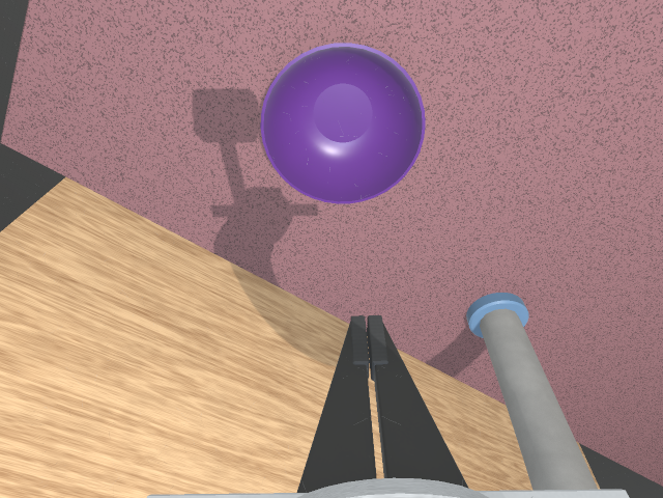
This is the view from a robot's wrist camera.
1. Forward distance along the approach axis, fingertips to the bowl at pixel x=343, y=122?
13.4 in.
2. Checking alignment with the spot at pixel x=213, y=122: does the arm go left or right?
Left.
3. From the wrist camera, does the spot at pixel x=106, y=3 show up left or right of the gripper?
Left.
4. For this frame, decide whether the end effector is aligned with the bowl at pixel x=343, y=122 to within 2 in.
Yes.
